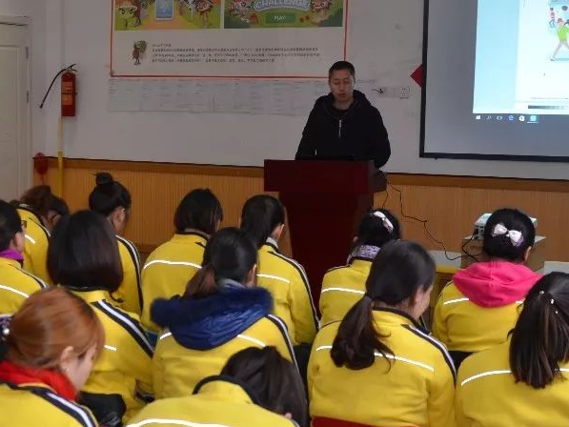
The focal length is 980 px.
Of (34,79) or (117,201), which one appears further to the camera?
(34,79)

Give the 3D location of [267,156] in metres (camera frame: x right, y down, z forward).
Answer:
(-0.14, -0.46, 7.99)

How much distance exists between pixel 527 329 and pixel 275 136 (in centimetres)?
573

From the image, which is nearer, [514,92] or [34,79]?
[514,92]

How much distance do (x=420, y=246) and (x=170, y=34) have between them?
592cm

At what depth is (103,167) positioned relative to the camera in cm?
850

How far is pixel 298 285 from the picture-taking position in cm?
341

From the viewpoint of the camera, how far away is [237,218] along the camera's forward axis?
8.03 meters

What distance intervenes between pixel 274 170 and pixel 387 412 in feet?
9.06

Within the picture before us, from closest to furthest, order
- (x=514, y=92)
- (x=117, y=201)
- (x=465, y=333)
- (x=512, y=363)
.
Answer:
(x=512, y=363) < (x=465, y=333) < (x=117, y=201) < (x=514, y=92)

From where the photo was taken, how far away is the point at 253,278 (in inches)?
113

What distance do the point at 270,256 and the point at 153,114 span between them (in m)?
5.03

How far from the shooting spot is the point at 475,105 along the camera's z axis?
7159 millimetres

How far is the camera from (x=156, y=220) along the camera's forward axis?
8.31 m

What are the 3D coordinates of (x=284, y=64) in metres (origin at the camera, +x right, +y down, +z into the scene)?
(-0.01, -1.17, 7.78)

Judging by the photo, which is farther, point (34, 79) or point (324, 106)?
point (34, 79)

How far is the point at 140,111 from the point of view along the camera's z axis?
832 centimetres

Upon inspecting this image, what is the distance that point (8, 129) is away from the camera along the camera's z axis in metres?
8.27

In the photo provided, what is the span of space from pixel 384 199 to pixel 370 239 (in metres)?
4.11

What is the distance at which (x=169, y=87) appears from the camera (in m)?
8.20

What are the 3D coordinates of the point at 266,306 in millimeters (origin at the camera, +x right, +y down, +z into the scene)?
(-44, 223, 2351)

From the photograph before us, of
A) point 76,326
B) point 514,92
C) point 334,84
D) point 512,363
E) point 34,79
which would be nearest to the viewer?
point 76,326

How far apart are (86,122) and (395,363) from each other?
21.5 feet
